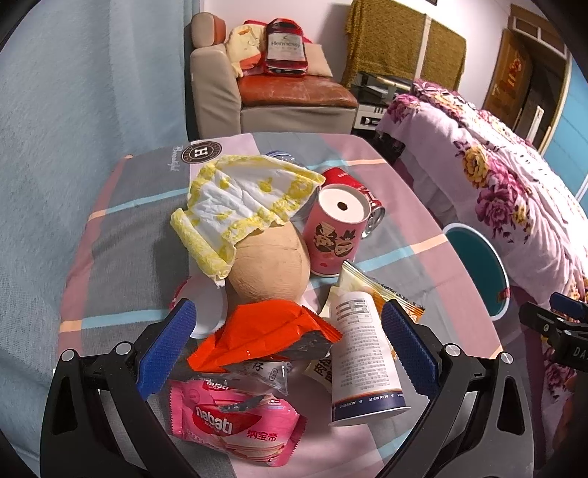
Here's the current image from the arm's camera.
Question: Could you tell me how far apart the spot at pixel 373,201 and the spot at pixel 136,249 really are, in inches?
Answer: about 12.4 inches

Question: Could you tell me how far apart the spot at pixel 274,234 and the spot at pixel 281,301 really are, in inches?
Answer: about 2.2 inches

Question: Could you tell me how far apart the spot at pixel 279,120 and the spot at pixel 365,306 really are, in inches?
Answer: about 44.6 inches

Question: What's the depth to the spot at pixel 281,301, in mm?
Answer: about 165 millimetres

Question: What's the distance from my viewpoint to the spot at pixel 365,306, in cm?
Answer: about 17.7 centimetres

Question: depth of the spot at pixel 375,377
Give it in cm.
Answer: about 12.4 centimetres

